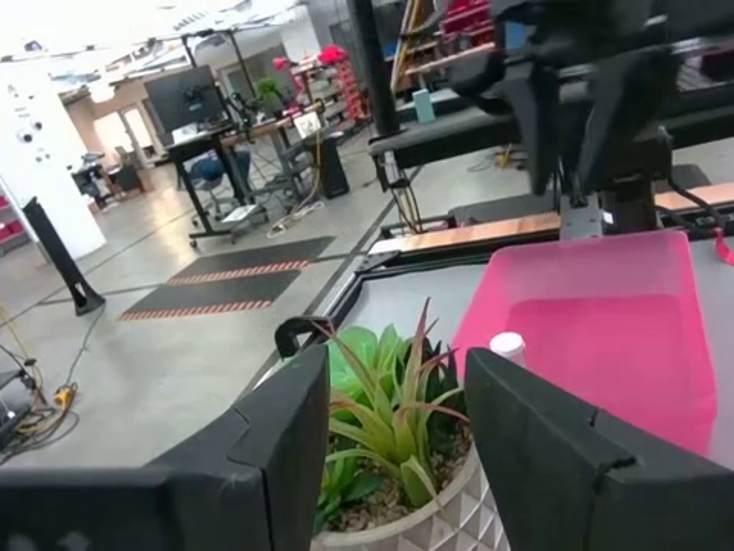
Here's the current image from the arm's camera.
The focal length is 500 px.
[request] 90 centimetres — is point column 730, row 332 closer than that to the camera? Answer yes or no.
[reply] yes
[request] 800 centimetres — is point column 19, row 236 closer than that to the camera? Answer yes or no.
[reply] yes
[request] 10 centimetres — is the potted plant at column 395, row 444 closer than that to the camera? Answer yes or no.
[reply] no
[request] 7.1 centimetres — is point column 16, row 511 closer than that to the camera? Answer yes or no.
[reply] yes
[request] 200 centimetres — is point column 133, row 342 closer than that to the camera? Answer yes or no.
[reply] no
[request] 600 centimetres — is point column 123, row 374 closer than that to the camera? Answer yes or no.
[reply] yes
